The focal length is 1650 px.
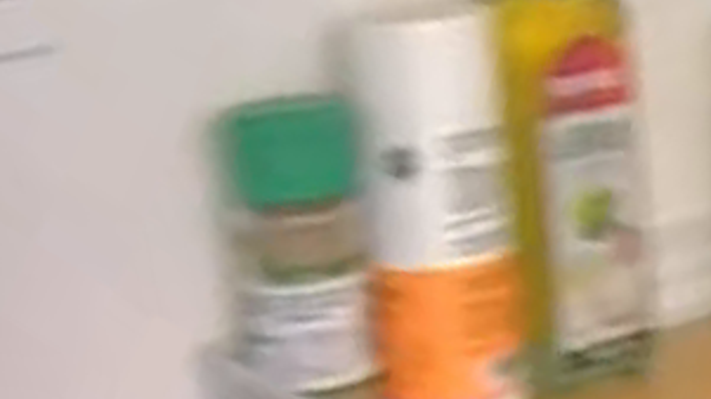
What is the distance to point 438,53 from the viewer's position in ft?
1.65

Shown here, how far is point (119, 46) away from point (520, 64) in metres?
0.13

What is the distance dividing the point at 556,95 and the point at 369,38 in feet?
0.20

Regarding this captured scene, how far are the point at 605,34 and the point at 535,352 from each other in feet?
0.34

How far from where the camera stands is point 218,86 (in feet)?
1.89

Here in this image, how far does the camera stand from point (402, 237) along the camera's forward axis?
491 mm

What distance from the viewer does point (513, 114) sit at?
0.50m

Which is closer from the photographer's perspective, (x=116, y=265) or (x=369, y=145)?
(x=369, y=145)

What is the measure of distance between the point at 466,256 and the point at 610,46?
0.273 feet

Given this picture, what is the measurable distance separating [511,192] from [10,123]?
0.499ft

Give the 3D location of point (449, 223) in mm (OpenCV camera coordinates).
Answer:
(28, 7, 486)

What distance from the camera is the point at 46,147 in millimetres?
516

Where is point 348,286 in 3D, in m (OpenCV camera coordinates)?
(-0.002, 0.026, 0.485)

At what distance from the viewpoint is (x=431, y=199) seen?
483 mm

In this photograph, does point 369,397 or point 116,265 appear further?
point 116,265

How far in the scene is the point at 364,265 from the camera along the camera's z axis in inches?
19.34

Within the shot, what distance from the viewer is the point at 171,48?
56.0 cm

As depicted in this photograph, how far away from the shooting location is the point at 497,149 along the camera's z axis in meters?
0.49

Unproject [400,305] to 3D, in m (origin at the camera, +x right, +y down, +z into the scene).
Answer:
(0.013, 0.032, 0.489)
